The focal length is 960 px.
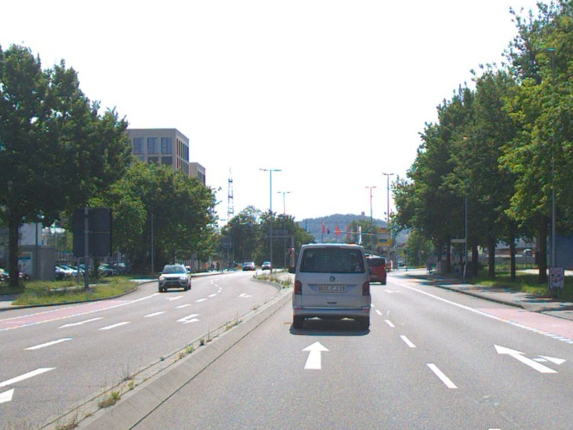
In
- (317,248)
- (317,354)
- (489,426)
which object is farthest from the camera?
(317,248)

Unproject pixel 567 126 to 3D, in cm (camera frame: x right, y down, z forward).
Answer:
(1089, -329, 3672)

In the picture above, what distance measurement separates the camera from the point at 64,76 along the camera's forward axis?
5796 cm

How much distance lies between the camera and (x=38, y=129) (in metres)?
64.7

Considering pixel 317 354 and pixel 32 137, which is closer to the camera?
pixel 317 354

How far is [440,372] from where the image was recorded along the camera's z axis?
13.7m

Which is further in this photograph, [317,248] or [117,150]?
[117,150]

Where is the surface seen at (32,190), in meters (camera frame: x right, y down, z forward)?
(-13.98, -1.25, 53.76)

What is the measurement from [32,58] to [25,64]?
2111mm

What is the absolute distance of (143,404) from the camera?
9.73 m

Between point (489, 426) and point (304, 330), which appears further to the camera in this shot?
point (304, 330)

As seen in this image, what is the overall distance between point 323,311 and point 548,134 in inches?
878

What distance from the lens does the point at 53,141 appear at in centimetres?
5471

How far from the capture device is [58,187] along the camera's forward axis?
178ft

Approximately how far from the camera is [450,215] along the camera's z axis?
7564 cm

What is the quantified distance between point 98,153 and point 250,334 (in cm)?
3948

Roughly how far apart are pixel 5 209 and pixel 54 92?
7.33 metres

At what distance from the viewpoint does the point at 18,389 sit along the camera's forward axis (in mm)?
12100

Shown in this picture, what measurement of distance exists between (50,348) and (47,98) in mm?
38681

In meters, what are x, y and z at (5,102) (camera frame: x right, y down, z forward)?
(-16.23, -6.12, 56.69)

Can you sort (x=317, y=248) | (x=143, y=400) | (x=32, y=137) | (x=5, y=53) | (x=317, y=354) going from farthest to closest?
(x=5, y=53) > (x=32, y=137) > (x=317, y=248) > (x=317, y=354) > (x=143, y=400)

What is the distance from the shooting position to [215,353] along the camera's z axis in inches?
612

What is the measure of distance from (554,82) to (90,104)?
2892 centimetres
